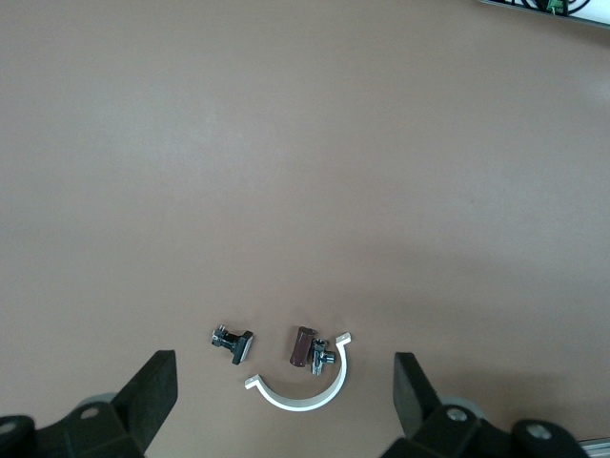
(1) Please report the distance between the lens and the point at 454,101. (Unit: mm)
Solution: Approximately 599 millimetres.
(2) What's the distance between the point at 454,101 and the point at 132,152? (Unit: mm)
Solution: approx 535 millimetres
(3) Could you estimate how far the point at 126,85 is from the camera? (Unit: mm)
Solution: Roughly 595 millimetres from the viewpoint.
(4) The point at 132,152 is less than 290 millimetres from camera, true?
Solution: no
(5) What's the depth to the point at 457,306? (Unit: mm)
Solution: Looks like 635 millimetres.
